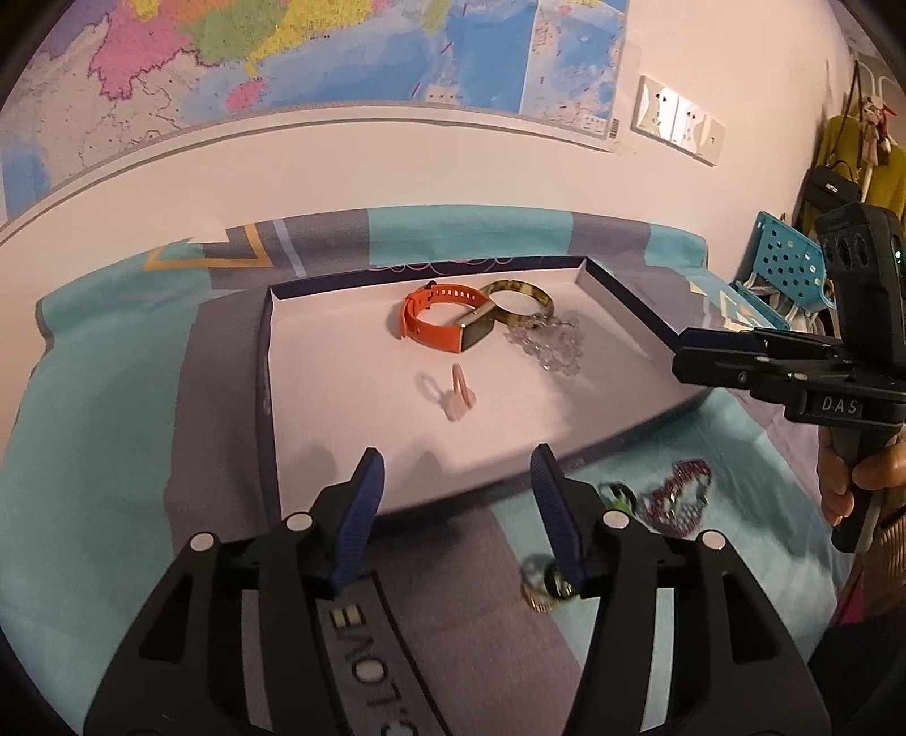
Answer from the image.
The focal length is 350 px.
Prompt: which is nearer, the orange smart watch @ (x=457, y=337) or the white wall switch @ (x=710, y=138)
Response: The orange smart watch

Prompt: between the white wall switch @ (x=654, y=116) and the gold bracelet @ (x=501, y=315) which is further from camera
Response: The white wall switch

